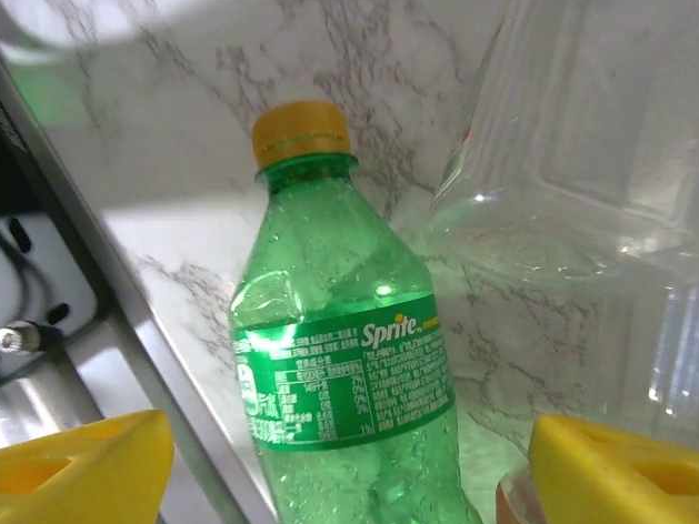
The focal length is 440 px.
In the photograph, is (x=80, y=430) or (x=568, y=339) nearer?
(x=80, y=430)

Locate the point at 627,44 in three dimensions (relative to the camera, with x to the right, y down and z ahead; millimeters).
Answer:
(102, -80, 160)

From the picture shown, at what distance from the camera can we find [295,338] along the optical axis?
0.105 m

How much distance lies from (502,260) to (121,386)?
6.03 inches

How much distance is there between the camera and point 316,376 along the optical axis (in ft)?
0.341

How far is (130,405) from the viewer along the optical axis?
173 millimetres

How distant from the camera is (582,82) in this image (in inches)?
6.32

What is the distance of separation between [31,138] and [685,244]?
235mm

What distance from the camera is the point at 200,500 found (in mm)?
168

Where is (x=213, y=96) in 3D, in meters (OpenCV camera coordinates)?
(-0.054, -0.066, 0.174)

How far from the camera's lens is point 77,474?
0.064m

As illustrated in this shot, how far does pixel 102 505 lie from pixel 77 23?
19.3 centimetres

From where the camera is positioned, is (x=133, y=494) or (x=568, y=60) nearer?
(x=133, y=494)

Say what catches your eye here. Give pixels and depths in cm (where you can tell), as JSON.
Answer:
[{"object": "large clear bottle", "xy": [593, 197]}, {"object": "grey rail", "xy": [160, 371], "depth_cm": 17.2}, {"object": "green Sprite bottle", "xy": [338, 374], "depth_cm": 10.3}]

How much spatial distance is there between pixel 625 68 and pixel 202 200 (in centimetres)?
16.6

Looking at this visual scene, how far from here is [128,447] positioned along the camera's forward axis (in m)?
0.077

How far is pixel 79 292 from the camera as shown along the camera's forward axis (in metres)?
0.169
